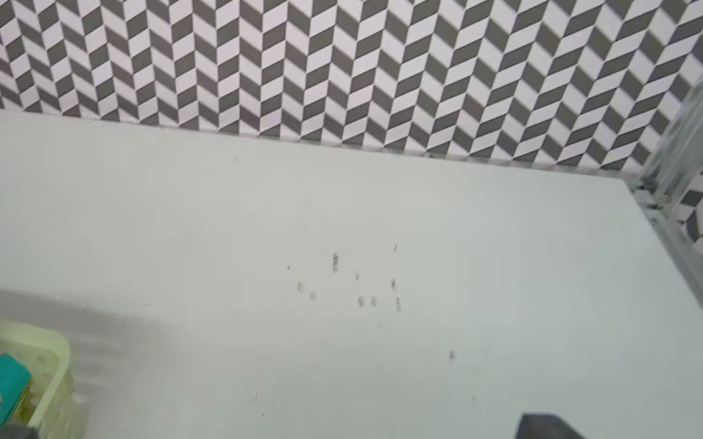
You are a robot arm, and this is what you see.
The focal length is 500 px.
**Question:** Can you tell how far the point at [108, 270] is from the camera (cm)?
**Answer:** 40.8 cm

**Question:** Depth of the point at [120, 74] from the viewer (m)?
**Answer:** 0.519 m

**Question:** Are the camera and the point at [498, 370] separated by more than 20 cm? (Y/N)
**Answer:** Y

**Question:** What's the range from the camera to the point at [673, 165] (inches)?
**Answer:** 25.0 in

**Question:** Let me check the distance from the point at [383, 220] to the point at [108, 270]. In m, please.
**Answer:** 0.269 m

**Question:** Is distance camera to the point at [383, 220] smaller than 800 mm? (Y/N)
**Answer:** Y

